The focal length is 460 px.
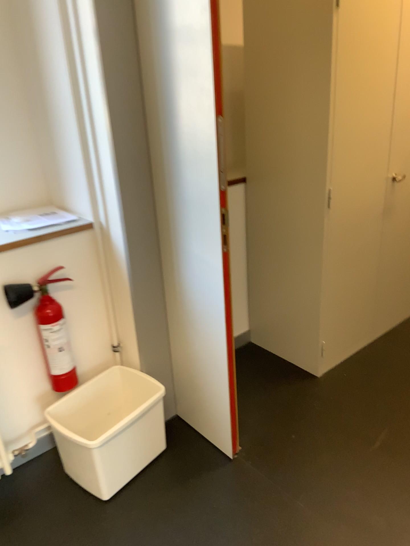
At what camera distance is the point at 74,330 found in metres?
1.99

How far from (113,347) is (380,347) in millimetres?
1501

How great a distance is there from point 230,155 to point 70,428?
166 cm

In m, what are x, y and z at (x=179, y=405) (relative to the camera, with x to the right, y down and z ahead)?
(-0.12, 0.65, 2.15)

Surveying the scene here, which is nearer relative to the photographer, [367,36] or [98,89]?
[98,89]

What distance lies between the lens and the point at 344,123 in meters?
2.00

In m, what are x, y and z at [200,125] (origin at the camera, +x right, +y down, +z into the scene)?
(-0.01, -0.45, 1.46)

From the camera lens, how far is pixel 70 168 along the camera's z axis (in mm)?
1954

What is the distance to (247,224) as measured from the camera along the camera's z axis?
8.17 ft

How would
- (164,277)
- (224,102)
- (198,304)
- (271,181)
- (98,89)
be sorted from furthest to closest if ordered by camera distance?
(224,102), (271,181), (164,277), (198,304), (98,89)

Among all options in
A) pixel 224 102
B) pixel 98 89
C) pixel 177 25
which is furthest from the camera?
pixel 224 102

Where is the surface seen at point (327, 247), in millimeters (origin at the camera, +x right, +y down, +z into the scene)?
(589, -94, 2188)

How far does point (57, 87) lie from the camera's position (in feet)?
5.94

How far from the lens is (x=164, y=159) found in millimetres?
1672

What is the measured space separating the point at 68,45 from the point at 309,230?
129 cm

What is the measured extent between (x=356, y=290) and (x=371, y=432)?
0.79 m

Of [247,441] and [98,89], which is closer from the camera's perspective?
[98,89]

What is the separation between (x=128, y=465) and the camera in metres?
1.82

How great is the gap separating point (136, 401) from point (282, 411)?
688 millimetres

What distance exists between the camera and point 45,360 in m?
1.93

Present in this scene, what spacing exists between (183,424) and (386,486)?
0.88m

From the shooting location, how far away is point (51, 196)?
220 centimetres

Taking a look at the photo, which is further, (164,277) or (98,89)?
(164,277)
